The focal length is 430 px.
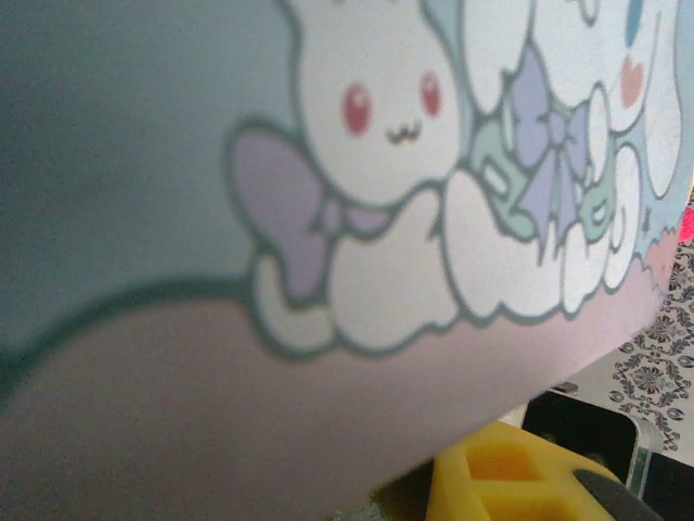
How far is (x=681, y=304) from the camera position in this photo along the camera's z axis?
0.462 metres

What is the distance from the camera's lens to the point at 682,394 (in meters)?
0.460

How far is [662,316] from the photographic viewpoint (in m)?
0.472

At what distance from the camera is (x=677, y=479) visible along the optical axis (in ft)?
0.467

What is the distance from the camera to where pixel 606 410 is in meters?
0.161

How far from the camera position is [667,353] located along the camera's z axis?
0.469 m

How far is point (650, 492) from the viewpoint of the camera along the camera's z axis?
14.3 centimetres

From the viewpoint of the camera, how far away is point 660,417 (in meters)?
0.471

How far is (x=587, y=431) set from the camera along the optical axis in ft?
0.537
